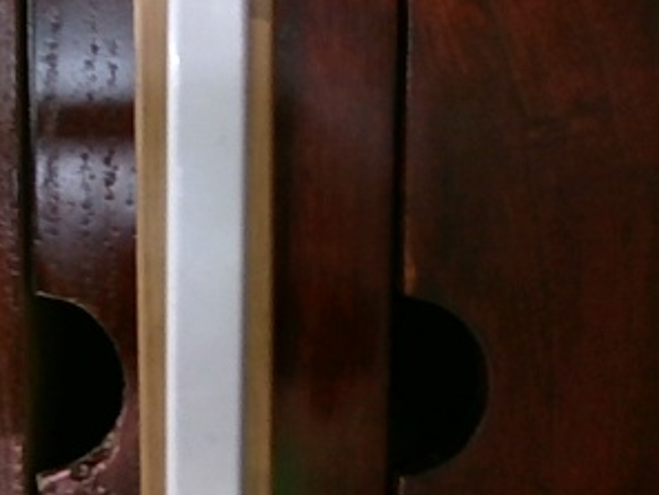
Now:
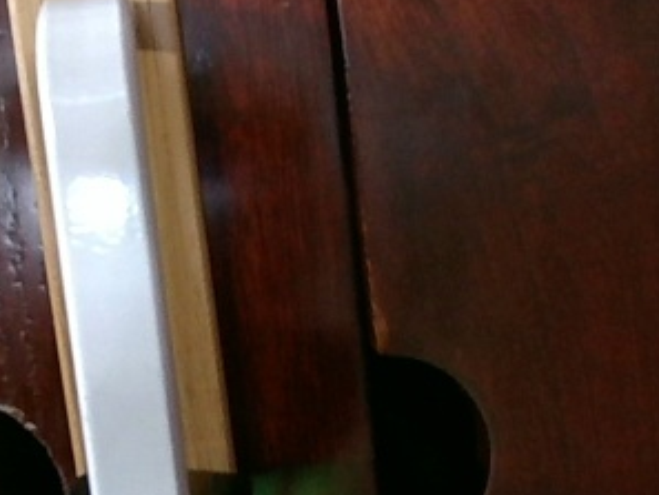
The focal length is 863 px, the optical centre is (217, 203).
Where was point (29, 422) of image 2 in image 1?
[103, 320]
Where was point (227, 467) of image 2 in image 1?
[267, 379]
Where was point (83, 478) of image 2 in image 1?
[148, 365]
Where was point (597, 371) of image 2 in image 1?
[586, 334]
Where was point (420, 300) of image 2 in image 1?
[445, 255]
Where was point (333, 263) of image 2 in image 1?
[376, 214]
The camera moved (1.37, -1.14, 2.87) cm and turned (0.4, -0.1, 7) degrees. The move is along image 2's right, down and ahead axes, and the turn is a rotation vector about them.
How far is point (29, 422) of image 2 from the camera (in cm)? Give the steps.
Match in image 1: (103, 320)
Lens distortion: small
Corrected for the turn = (103, 320) rotated by (-0.4, 0.1, -7) degrees = (120, 339)
Disparity in x = 120 - 29 = 91 px
Pixels from centre = 120 - 217 = -97 px
Depth = (focal length * move right - pixels from centre * move ahead) / disparity = (863 * 1.37 - (-97) * 2.87) / 91 = (1182.31 - (-278.39)) / 91 = 1460.7 / 91 = 16.1 cm
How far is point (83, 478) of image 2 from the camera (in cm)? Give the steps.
Match in image 1: (148, 365)
Lens distortion: small
Corrected for the turn = (148, 365) rotated by (-0.4, 0.1, -7) degrees = (170, 378)
Disparity in y = 378 - 478 = -100 px
Pixels from centre = 378 - 203 = 175 px
Depth = (focal length * move down - pixels from centre * move ahead) / disparity = (863 * (-1.14) - 175 * 2.87) / (-100) = (-983.82 - 502.25) / (-100) = -1486.07 / (-100) = 14.9 cm
